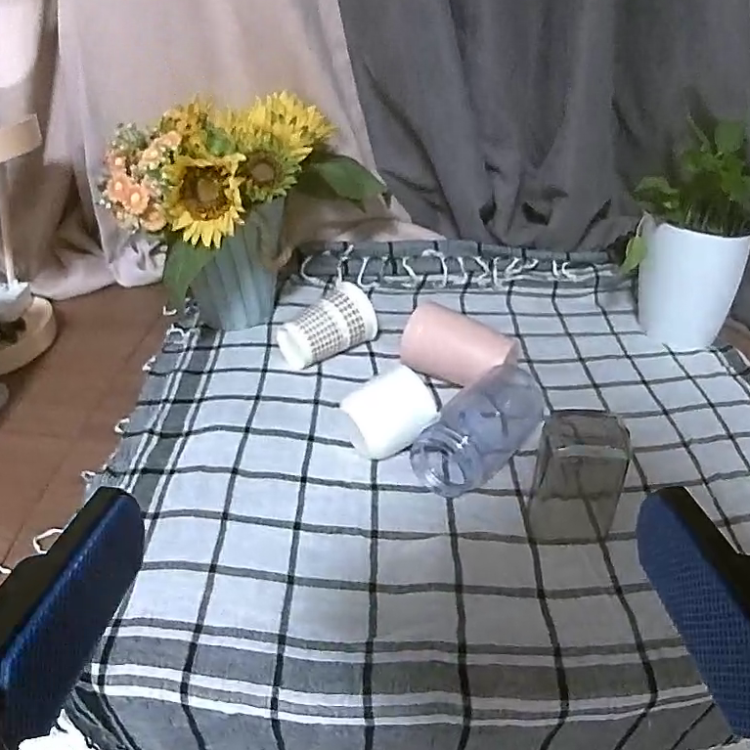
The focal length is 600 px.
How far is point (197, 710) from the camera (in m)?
0.306
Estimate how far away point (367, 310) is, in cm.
65.7
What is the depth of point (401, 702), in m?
0.314
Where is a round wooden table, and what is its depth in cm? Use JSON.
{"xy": [27, 439], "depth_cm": 53.0}
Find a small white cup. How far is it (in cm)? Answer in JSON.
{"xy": [389, 411], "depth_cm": 49.7}
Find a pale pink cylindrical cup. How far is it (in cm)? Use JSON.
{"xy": [455, 341], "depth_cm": 59.2}
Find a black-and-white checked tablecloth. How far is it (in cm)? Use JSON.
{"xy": [397, 596], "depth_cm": 38.8}
